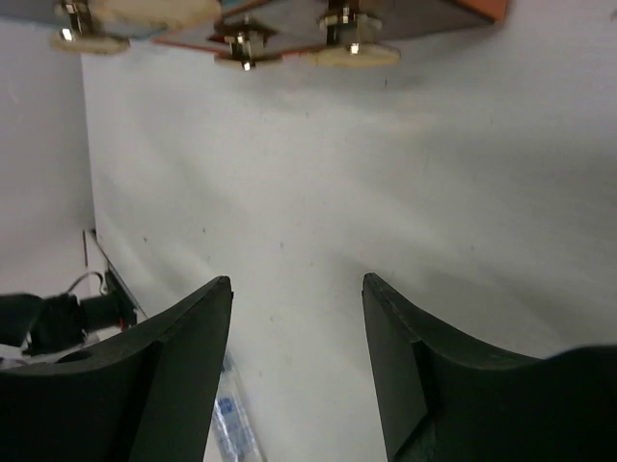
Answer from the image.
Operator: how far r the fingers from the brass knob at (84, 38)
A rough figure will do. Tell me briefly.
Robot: The brass knob at (84, 38) lies roughly 0.12 m from the fingertips.
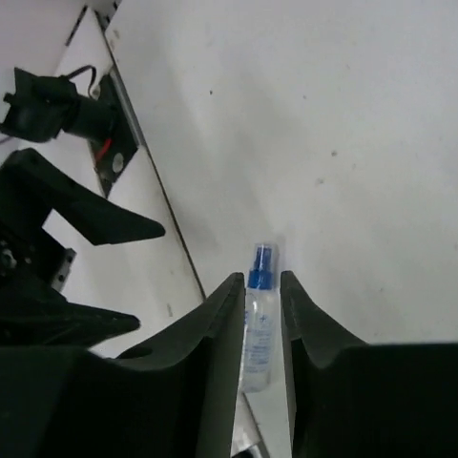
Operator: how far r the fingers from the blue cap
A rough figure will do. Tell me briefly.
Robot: The blue cap lies roughly 0.19 m from the fingertips.
